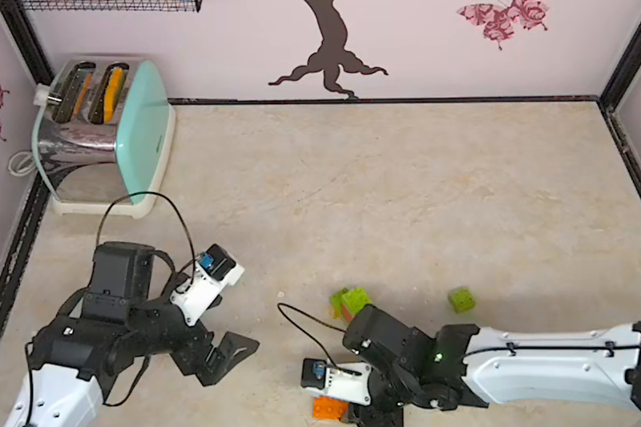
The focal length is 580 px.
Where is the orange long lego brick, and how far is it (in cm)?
(324, 408), 83.2 cm
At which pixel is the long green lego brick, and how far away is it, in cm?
(348, 304), 82.0 cm
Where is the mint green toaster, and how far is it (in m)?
(104, 130), 0.951 m
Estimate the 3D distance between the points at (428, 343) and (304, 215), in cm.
42.1
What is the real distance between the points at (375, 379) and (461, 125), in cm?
62.7
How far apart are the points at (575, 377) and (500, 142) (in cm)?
72.1
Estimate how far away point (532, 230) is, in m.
1.038
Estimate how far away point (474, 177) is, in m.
1.112
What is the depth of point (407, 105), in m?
1.223
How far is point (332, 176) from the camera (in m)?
1.113
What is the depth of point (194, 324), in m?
0.686
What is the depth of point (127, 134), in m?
0.950
